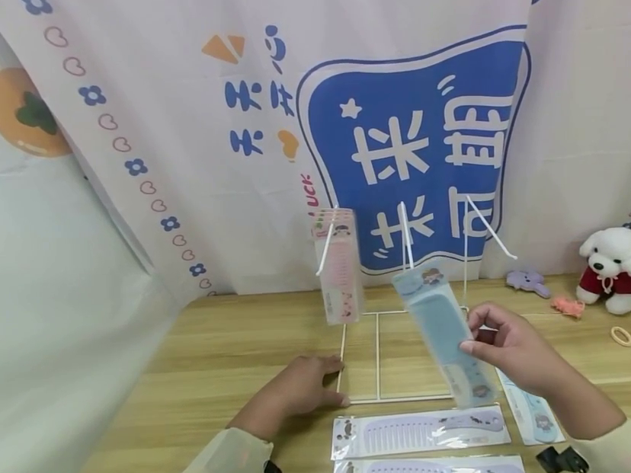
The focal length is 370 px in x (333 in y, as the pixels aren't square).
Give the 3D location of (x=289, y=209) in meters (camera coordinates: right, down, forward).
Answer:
(-0.047, -0.057, 0.707)

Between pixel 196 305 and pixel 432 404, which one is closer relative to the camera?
pixel 432 404

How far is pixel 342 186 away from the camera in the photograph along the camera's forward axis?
0.636 metres

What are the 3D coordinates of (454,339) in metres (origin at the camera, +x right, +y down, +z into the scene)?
(0.171, 0.144, 0.433)

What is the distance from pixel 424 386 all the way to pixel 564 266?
0.453 meters

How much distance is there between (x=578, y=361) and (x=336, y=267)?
18.26 inches

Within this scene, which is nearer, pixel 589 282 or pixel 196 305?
pixel 589 282

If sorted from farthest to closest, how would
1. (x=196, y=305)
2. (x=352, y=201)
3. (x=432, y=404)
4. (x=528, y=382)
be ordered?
(x=196, y=305) → (x=352, y=201) → (x=432, y=404) → (x=528, y=382)

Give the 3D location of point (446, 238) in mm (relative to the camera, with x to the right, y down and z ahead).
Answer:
(270, 5, 731)

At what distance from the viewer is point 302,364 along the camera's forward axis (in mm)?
584

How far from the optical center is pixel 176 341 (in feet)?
2.546

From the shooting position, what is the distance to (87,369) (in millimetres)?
655

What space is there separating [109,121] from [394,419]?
0.707 meters

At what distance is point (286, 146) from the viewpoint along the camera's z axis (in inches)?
25.44

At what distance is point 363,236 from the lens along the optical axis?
71.0 centimetres

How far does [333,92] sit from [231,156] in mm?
222

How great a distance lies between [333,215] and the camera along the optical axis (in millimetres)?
583

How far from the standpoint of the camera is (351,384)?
0.624 m

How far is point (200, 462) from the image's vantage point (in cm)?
45.1

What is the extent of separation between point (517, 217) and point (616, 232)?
0.585 feet

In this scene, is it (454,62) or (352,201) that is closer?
(454,62)

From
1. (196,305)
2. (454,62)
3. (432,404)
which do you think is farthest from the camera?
(196,305)

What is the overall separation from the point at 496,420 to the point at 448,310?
25.6 centimetres
